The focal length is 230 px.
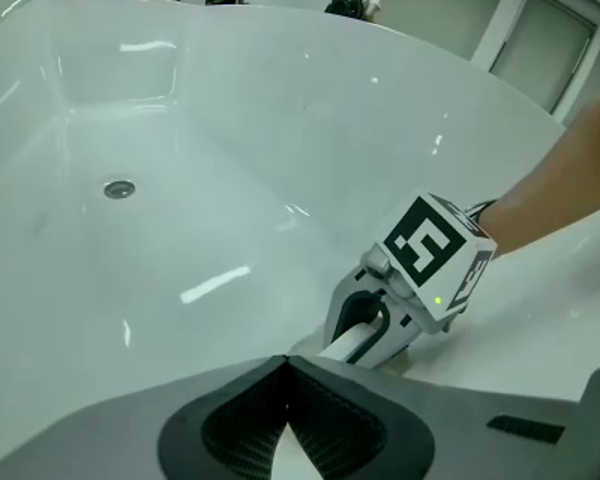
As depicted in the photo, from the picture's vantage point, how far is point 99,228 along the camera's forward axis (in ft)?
1.08

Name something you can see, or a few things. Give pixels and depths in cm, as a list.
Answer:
- drain (120, 189): 40.7 cm

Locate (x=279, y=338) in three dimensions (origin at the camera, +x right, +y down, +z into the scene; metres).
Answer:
(-0.030, 0.149, 0.324)

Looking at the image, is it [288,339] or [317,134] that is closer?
[288,339]

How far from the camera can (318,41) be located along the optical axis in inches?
17.64

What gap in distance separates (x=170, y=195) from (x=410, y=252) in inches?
18.60

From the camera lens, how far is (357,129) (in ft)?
1.48

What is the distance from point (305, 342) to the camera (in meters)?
0.33

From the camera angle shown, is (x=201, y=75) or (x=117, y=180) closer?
(x=117, y=180)

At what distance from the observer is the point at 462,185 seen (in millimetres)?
365

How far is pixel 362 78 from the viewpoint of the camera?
1.379ft

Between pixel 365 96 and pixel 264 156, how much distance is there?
0.29 meters

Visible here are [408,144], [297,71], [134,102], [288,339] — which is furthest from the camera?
[134,102]

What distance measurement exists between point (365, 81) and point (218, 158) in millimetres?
425

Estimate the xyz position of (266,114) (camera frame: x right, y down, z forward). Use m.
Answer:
(-0.088, -0.342, 0.569)

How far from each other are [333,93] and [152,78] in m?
0.76

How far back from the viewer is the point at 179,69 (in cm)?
73.8

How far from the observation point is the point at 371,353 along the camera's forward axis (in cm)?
21.5
